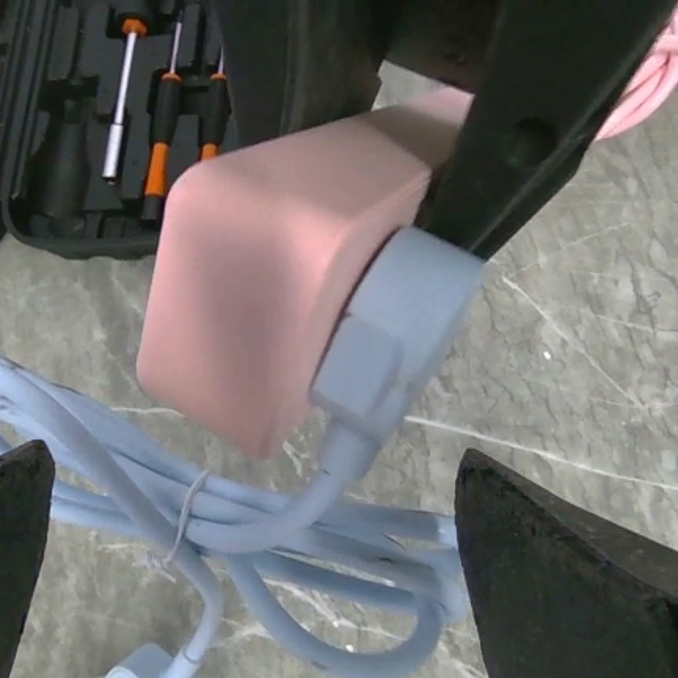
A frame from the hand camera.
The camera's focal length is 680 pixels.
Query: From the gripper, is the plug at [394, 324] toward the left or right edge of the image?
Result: right
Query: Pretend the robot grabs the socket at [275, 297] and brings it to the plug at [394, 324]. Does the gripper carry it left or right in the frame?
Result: right
